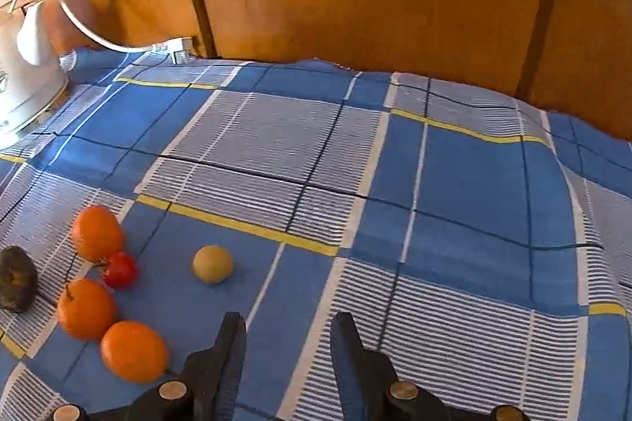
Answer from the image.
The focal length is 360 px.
width (the small yellow fruit at (212, 265)) - 2.7 centimeters
depth of the small yellow fruit at (212, 265) - 21.2 centimeters
nearest to cam (the white kettle|the dark rough fruit at (12, 278)) - The dark rough fruit
